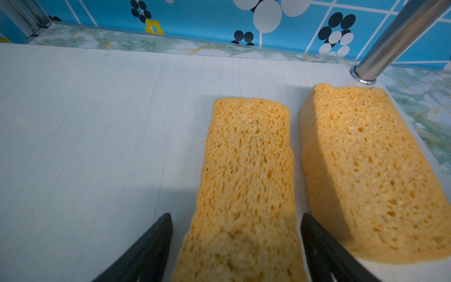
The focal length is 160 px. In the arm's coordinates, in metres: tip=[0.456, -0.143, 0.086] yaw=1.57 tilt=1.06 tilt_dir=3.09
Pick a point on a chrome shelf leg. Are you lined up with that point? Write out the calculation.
Chrome shelf leg: at (395, 39)
Spot straight below the gripper: (234, 222)
Error right in the picture ≈ 0.153 m
Error up in the picture ≈ 0.141 m
Picture right, in the arm's axes = (cos(yaw), sin(yaw)) = (cos(1.57), sin(1.57)) = (0.001, 1.000)
Picture up, in the arm's axes = (-sin(yaw), cos(yaw)) = (-1.000, 0.001)
Move = error right × picture right + error up × picture up = 0.153 × (0.001, 1.000) + 0.141 × (-1.000, 0.001) = (-0.141, 0.153) m
Target = tip + move = (0.456, -0.143) + (-0.141, 0.153) = (0.315, 0.010) m
Length of the move = √((-0.141)² + 0.153²) = 0.208 m
Lined up (within 0.02 m)? 0.208 ≥ 0.02, so no
